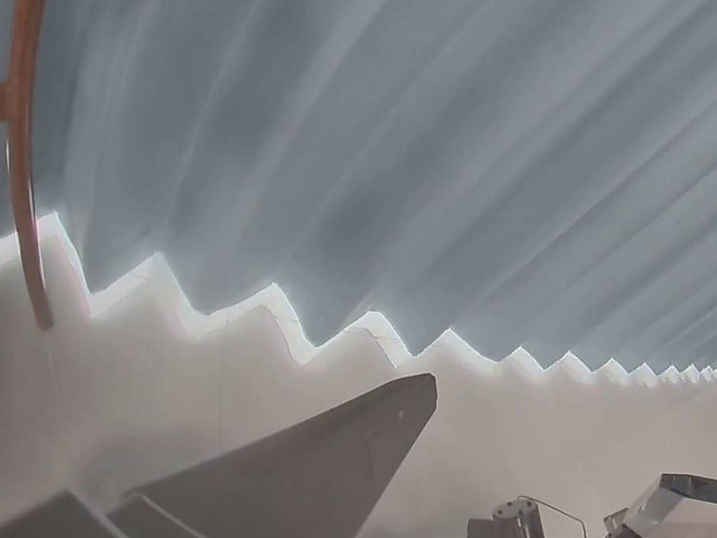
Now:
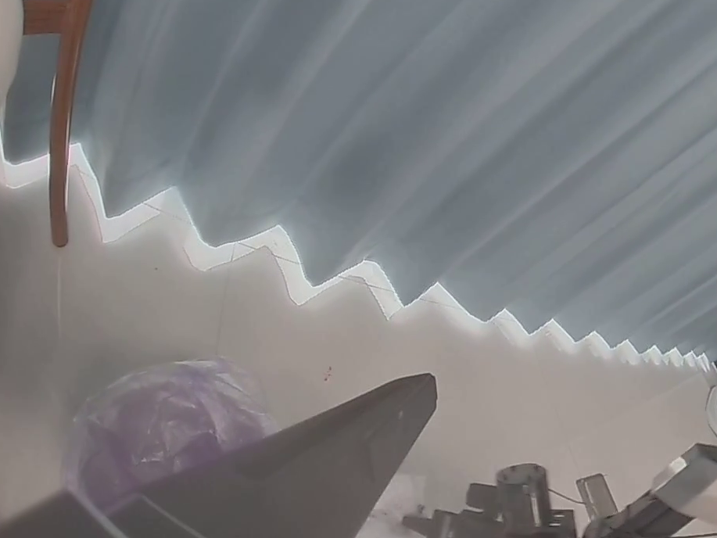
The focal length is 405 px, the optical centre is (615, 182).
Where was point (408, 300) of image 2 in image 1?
[418, 350]
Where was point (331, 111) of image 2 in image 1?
[318, 167]
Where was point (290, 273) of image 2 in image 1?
[290, 332]
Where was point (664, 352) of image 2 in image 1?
[681, 370]
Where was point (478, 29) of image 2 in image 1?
[476, 66]
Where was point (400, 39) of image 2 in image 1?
[389, 84]
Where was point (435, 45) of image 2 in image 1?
[429, 87]
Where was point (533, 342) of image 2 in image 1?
[549, 377]
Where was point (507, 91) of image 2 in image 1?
[513, 134]
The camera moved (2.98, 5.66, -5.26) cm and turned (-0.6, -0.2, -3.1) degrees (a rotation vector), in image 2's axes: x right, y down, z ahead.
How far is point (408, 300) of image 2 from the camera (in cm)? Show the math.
In image 1: (418, 350)
Lens distortion: too large to triangulate
Estimated depth ≈ 83.6 cm
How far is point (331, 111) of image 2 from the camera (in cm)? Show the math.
In image 1: (318, 167)
Lens distortion: too large to triangulate
Estimated depth ≈ 50.3 cm
